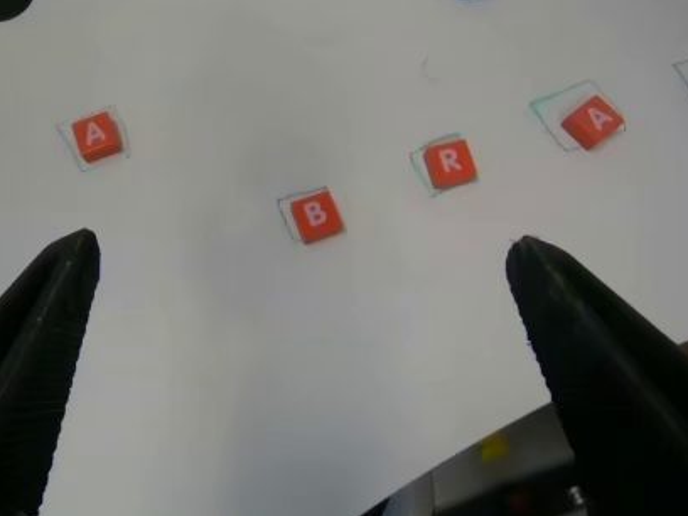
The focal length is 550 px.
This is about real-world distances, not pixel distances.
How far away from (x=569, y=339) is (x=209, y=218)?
1.087 feet

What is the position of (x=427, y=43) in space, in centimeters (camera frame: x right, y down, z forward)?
(6.6, -17.6, 46.5)

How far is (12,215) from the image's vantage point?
0.385m

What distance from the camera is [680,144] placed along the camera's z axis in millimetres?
466

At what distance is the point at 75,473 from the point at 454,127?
378mm

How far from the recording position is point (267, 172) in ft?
1.371

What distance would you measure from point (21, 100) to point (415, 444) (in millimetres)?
404

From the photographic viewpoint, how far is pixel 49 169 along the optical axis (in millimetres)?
399

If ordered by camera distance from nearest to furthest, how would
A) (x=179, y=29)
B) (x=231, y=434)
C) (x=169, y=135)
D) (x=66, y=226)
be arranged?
(x=231, y=434), (x=66, y=226), (x=169, y=135), (x=179, y=29)

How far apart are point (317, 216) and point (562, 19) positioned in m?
0.273

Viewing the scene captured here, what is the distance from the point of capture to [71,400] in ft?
1.158

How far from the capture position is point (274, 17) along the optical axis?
17.97 inches

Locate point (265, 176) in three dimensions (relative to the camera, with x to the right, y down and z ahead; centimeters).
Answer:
(-6.1, -6.3, 41.7)

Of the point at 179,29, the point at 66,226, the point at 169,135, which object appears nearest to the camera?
the point at 66,226

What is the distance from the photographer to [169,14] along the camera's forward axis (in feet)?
1.470

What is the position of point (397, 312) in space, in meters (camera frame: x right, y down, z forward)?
(0.036, 0.039, 0.399)

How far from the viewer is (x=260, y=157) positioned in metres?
0.421

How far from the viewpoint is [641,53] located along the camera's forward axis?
486mm

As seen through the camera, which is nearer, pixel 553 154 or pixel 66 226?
pixel 66 226

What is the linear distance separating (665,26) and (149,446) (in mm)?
525

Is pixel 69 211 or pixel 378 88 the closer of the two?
pixel 69 211

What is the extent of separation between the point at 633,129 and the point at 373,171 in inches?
8.12

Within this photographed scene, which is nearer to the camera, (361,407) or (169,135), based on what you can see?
(361,407)
